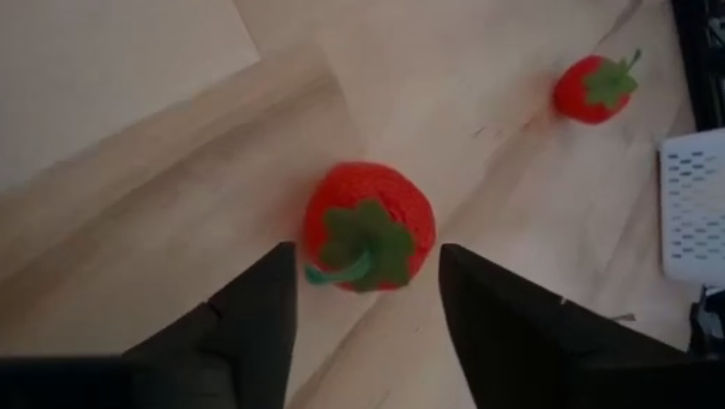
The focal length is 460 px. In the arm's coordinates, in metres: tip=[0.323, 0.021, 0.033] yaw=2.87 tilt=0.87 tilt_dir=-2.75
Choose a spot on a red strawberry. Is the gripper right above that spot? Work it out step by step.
Red strawberry: at (366, 225)
Going straight down, the gripper lands at: (319, 268)
Offset right in the image ≈ 0.008 m
Offset up in the image ≈ 0.011 m
Image right, in the arm's axes = (cos(yaw), sin(yaw)) = (cos(2.87), sin(2.87)) = (-0.963, 0.268)
Image up, in the arm's axes = (-sin(yaw), cos(yaw)) = (-0.268, -0.963)
Move = offset right × image right + offset up × image up = 0.008 × (-0.963, 0.268) + 0.011 × (-0.268, -0.963) = (-0.011, -0.008) m
Target = tip + move = (0.323, 0.021) + (-0.011, -0.008) = (0.312, 0.013) m
Length of the move = √((-0.011)² + (-0.008)²) = 0.014 m
Lined up (within 0.02 m)? 0.014 < 0.02, so yes
